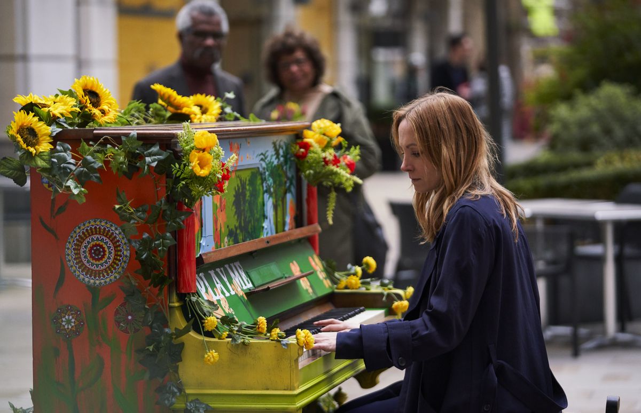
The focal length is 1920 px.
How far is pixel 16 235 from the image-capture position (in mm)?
20812

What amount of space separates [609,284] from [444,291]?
8.52 meters

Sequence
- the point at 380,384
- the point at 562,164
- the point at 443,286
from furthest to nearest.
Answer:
the point at 562,164 > the point at 380,384 > the point at 443,286

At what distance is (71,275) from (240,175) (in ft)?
3.87

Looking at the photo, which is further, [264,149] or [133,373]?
[264,149]

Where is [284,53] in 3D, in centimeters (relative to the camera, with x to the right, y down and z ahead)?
(-24, -100, 1261)

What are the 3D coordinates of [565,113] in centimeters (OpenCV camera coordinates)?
(369, -139, 2891)

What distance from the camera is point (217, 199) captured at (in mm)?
7148

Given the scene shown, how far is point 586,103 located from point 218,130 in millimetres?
22824

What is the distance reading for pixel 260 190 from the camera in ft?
26.2

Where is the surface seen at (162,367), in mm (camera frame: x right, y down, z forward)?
(-521, 533, 6348)

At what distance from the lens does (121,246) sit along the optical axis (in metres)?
6.48

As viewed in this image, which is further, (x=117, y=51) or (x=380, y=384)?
(x=117, y=51)

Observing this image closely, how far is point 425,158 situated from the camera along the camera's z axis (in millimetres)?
6422

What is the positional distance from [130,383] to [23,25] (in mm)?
14043

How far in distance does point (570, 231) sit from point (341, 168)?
19.4 ft

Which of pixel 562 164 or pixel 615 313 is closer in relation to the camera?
pixel 615 313

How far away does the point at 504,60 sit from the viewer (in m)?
72.6

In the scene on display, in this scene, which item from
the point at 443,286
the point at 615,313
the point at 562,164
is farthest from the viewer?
the point at 562,164

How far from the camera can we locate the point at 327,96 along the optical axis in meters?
12.3

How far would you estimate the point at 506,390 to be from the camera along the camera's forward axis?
616 cm

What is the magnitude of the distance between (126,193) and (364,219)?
6.24m

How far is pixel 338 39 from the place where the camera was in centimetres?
5031
